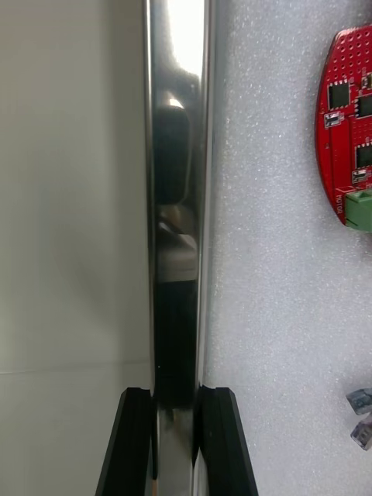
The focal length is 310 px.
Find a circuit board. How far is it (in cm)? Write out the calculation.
Position in the image: (349, 171)
Endpoints: (343, 30), (343, 224)
Size in pixels = 224 - 30 = 194 px
True size ≈ 5.9 cm
Depth = focal length * true size / size in pixels = 310 * 5.9 / 194 = 9.4 cm
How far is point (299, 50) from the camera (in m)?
0.09
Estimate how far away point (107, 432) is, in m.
0.13
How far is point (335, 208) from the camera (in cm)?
10.6
